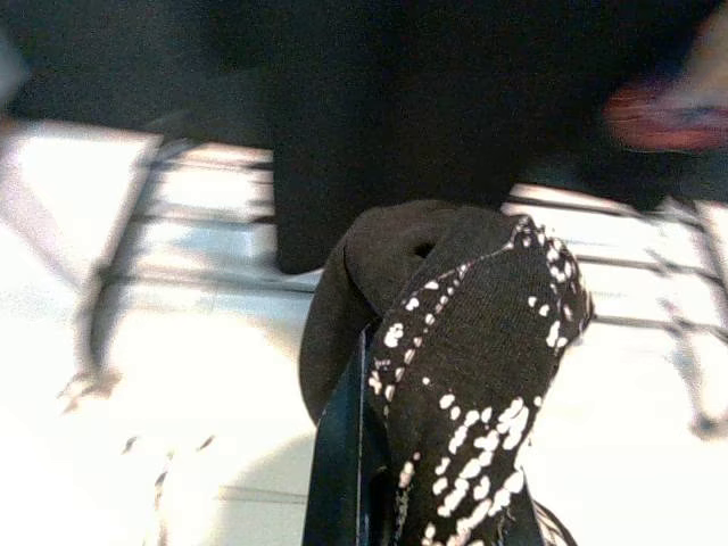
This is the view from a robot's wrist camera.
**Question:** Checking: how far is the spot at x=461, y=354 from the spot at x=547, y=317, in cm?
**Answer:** 1.5

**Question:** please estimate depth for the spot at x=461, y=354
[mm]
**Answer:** 73

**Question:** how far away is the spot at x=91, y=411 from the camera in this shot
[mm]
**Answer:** 652

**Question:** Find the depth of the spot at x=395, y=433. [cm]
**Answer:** 7.0

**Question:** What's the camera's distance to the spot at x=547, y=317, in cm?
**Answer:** 7.5

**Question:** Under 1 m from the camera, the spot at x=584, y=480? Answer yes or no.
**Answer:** yes

